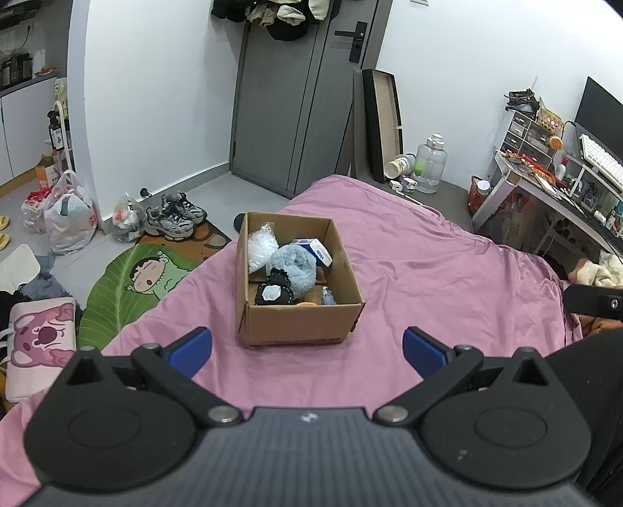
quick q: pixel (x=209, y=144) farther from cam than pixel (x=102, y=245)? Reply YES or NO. YES
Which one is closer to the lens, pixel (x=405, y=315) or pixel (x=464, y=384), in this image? Pixel (x=464, y=384)
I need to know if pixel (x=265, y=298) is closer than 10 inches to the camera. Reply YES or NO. NO
